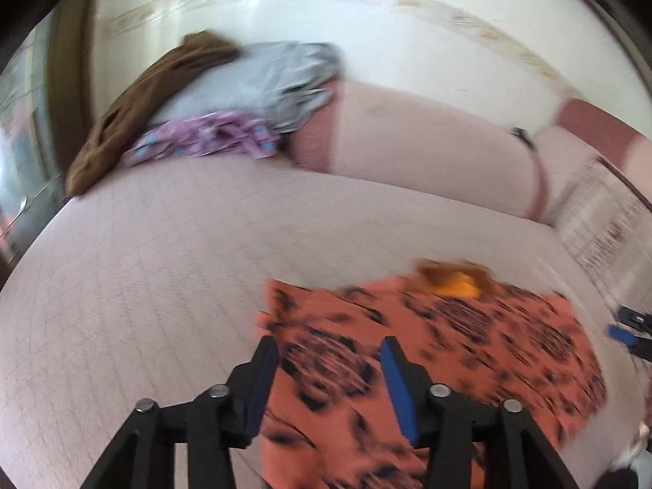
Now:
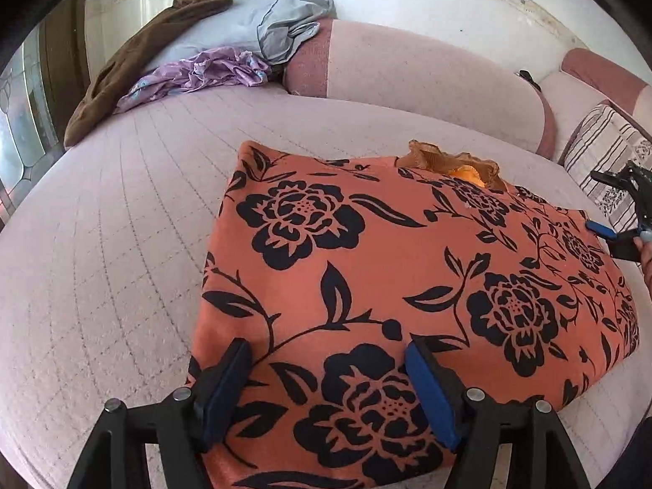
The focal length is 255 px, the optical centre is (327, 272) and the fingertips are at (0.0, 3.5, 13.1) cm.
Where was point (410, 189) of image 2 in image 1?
[410, 328]
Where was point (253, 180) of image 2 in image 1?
[281, 326]
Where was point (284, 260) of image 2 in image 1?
[316, 404]
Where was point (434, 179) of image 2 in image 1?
[430, 305]
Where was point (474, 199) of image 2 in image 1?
[461, 323]
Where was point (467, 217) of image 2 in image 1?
[454, 345]
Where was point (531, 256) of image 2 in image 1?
[507, 369]
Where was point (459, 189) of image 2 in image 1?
[450, 314]
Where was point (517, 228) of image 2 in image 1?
[497, 340]
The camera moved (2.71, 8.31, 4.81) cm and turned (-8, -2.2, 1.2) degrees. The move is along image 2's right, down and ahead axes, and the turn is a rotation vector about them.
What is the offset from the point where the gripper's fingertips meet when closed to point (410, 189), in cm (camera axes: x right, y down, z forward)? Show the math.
Same point in image 1: (410, 328)
Lens distortion: too large to triangulate
Depth by eye ≈ 18.7 cm
Right of the camera ≈ 6.6 cm
Down from the camera ≈ -6.6 cm
Offset = (right, down, depth) − fingertips = (6.6, -6.6, 18.7) − (0.0, 3.5, 13.1) = (6.6, -10.1, 5.6) cm
Would the fingertips close on that exact spot? no
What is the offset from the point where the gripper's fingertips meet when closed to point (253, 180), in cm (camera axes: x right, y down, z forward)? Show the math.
Same point in image 1: (281, 326)
Lens distortion: too large to triangulate
Depth by eye ≈ 17.6 cm
Right of the camera ≈ -5.5 cm
Down from the camera ≈ -6.9 cm
Offset = (right, down, depth) − fingertips = (-5.5, -6.9, 17.6) − (0.0, 3.5, 13.1) = (-5.5, -10.4, 4.5) cm
Would the fingertips close on that exact spot? no
